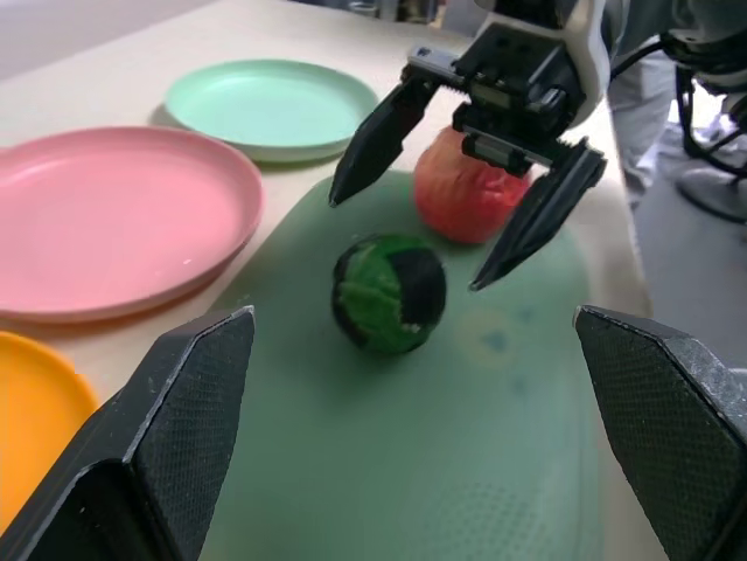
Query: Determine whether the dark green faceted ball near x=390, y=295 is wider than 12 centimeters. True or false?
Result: False.
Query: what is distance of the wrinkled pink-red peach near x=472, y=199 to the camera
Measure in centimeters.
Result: It's about 28.2 centimeters away.
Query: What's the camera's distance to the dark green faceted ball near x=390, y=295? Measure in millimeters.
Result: About 209 millimeters.
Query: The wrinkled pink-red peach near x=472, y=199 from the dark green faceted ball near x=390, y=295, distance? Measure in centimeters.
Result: Somewhere around 10.6 centimeters.
